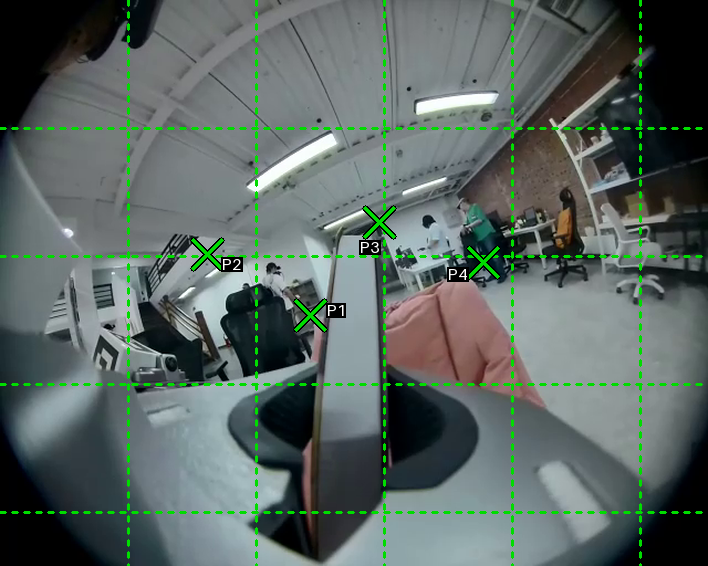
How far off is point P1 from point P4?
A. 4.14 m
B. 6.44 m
A. 4.14 m
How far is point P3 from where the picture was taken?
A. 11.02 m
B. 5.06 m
B. 5.06 m
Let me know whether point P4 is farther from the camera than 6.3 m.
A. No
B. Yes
A. No
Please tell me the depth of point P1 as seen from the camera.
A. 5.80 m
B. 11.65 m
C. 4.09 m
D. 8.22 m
C. 4.09 m
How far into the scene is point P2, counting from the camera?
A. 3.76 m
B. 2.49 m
A. 3.76 m
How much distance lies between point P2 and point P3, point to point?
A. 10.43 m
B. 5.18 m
B. 5.18 m
